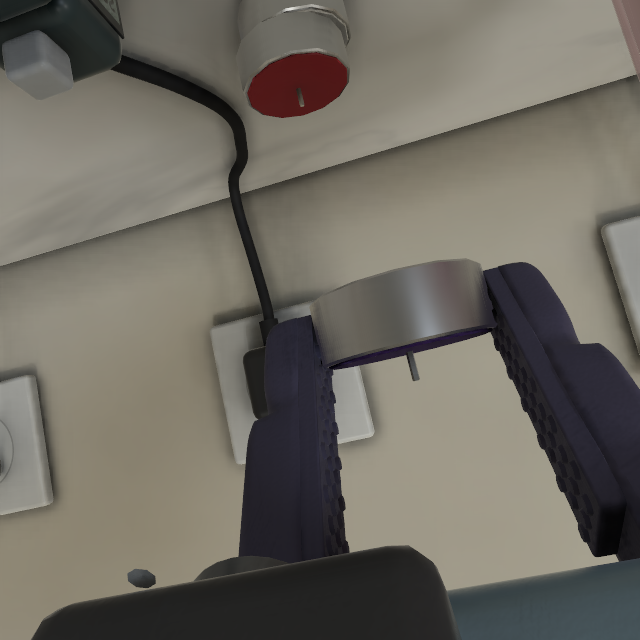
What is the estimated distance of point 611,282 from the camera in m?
0.280

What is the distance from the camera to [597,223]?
11.19 inches

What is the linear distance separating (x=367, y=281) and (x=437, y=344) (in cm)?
2.4

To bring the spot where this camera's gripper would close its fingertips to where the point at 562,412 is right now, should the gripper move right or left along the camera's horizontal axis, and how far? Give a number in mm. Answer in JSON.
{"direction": "right", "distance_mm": 36}

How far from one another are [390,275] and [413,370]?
0.025 m

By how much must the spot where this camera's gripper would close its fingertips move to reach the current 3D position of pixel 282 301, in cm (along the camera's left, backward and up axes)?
(2.4, -19.5, 1.6)

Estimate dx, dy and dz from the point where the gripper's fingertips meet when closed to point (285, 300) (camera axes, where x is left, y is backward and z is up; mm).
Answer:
(22, -195, 16)

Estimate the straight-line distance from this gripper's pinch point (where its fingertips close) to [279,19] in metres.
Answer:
0.108

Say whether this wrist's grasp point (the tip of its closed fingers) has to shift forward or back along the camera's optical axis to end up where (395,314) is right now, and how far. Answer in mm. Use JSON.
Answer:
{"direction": "back", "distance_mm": 25}

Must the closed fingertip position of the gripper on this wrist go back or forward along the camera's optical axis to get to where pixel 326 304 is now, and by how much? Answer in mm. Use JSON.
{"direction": "back", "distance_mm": 17}

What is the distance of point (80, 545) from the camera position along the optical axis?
0.323m

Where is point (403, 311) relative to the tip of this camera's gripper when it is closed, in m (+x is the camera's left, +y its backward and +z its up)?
(-0.014, 0.026, 0.006)

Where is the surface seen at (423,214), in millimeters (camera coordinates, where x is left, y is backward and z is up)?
(-61, -303, 62)

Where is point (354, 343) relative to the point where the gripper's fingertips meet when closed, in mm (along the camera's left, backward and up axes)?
(-5, 22, 0)

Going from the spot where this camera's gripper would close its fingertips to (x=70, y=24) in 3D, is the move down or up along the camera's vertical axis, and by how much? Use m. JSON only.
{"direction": "up", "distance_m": 0.078}

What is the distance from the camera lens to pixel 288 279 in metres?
0.315

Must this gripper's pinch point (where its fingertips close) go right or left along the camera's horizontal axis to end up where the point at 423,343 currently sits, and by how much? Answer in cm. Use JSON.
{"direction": "right", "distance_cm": 1.8}

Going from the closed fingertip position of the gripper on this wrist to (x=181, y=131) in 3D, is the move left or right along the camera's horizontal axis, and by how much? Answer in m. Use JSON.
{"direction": "left", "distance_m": 0.066}

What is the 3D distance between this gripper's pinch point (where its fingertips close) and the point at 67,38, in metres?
0.101

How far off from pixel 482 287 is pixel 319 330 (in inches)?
1.34
